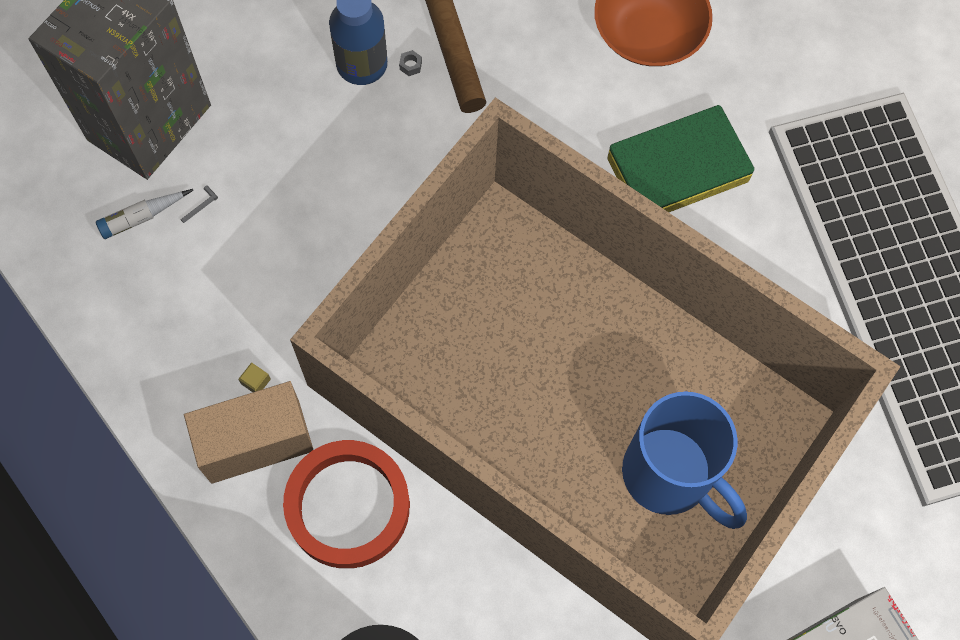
* **lens-to-spot at pixel x=617, y=35 distance (centimeters):** 118.5
* **estimated 3D distance, the spot at pixel x=539, y=114 to the box at x=248, y=432 (centimeters):** 39.9
* **the spot at pixel x=75, y=443 distance from viewpoint (centimeters):** 200.6
* **distance between the bottle at x=358, y=41 and the marker at x=136, y=214 (centimeters):** 24.4
* **depth of the box at x=248, y=432 (centimeters):** 99.4
* **the bottle at x=358, y=41 camera depth (centimeters):** 110.4
* **estimated depth of the marker at x=136, y=214 (centimeters):** 110.3
